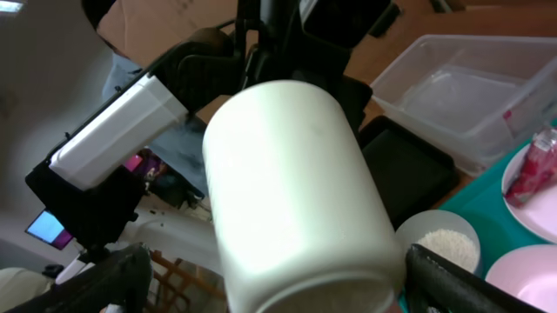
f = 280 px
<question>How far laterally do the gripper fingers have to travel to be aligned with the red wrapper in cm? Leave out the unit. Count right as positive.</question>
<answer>+34.4</answer>
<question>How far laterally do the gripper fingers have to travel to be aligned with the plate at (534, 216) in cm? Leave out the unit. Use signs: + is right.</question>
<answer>+33.1</answer>
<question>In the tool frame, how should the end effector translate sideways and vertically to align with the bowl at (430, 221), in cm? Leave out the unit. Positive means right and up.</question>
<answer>+23.3, -19.8</answer>
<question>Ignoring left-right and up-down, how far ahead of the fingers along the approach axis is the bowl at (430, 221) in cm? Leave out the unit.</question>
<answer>27.8</answer>
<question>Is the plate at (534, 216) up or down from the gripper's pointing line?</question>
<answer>down</answer>
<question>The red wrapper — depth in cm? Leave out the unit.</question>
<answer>36.8</answer>
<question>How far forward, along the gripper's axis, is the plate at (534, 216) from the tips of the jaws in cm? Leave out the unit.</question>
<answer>22.5</answer>
